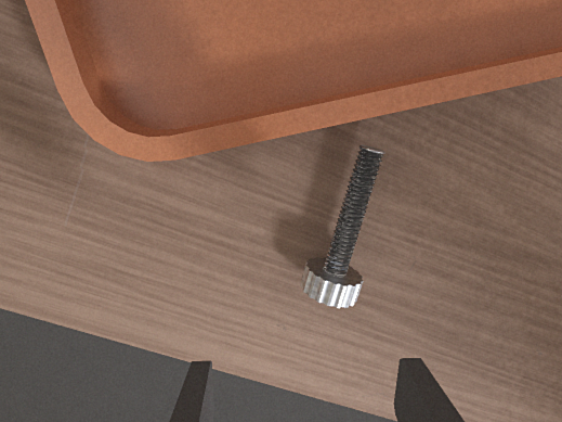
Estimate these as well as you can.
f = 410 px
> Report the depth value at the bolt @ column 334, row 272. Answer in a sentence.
The bolt @ column 334, row 272 lies at roughly 129 mm from the camera.
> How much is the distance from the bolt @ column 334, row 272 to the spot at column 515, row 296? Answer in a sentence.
The distance of the bolt @ column 334, row 272 from the spot at column 515, row 296 is about 78 mm.
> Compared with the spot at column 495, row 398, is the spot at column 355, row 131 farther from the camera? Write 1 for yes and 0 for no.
0
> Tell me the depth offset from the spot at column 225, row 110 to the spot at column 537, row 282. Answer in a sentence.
The spot at column 537, row 282 sits deeper in the scene than the spot at column 225, row 110, by 35 mm.
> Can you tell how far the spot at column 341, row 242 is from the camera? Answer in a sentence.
The range from the camera to the spot at column 341, row 242 is 127 mm.
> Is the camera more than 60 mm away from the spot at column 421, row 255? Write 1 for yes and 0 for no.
1
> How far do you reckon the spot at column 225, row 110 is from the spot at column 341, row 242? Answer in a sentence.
The spot at column 225, row 110 and the spot at column 341, row 242 sit about 53 mm from each other.
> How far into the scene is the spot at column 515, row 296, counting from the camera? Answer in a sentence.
The distance from the camera to the spot at column 515, row 296 is 156 mm.
